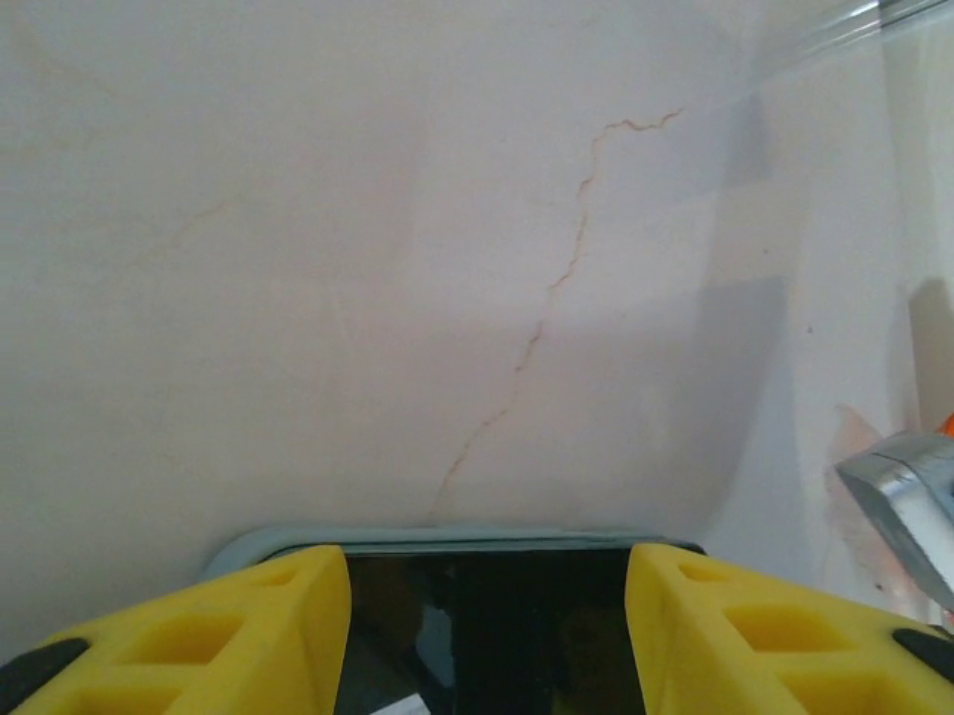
1. How far must I translate sideways so my jaws align with the blue-grey case @ [447, 536]? Give it in cm.
left 0.9
2. How deep is the blue-grey case @ [447, 536] relative to the fingertips, in the gripper's pointing direction? Give it in cm. Leave out the unit.
3.5
